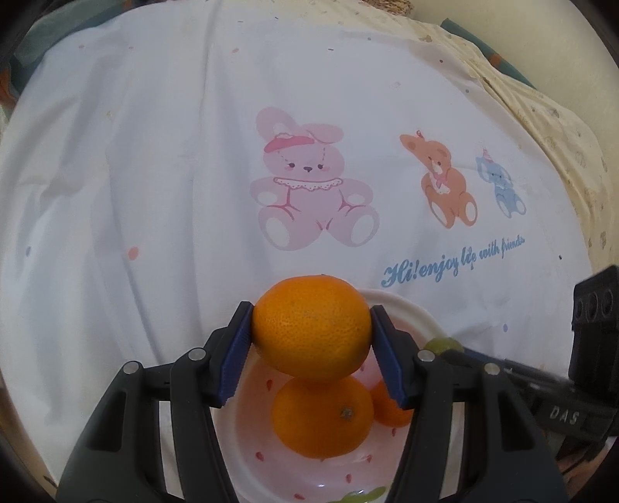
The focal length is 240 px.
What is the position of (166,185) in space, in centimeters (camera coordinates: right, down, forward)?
(-11.6, -5.0, 16.1)

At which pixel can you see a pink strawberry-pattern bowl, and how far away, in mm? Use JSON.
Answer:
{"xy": [418, 310], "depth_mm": 172}

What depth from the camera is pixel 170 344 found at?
0.417ft

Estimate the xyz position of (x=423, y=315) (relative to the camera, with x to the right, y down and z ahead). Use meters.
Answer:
(0.091, 0.054, 0.172)

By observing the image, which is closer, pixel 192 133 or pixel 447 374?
pixel 447 374

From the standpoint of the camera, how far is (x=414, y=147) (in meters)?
0.257

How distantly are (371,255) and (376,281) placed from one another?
0.073ft

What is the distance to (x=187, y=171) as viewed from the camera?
0.170 meters

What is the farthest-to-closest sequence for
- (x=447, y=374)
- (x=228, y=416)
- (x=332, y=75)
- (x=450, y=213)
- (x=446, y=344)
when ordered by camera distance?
(x=332, y=75), (x=450, y=213), (x=446, y=344), (x=228, y=416), (x=447, y=374)

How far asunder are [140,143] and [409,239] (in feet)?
0.880

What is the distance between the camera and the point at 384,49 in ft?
1.271

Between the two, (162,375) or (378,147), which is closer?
(162,375)

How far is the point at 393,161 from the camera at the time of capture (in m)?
0.237

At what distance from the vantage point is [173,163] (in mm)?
169

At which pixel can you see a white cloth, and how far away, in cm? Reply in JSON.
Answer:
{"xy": [155, 174], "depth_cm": 16.1}

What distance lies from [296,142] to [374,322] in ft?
0.608

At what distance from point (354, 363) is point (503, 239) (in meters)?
0.298

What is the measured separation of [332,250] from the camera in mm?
191

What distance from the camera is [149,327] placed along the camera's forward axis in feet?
0.411
